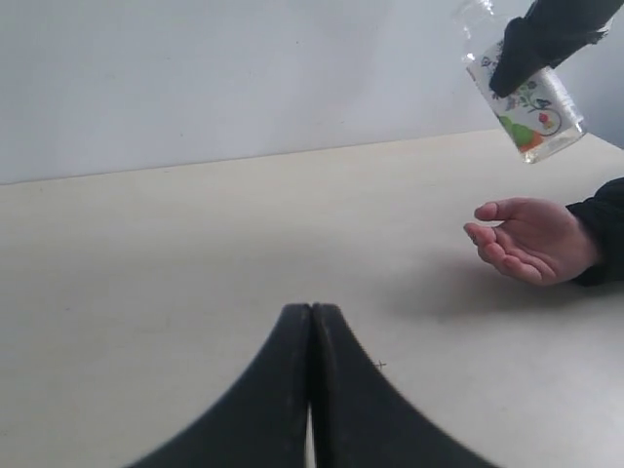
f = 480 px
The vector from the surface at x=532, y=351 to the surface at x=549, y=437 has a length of 90 mm.
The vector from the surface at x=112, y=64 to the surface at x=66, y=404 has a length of 385 mm.
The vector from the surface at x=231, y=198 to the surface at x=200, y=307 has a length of 199 mm.
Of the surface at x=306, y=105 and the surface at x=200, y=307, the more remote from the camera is the surface at x=306, y=105.
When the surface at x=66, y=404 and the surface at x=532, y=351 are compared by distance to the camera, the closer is the surface at x=66, y=404.
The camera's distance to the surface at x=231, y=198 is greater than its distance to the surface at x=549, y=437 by 240 mm.
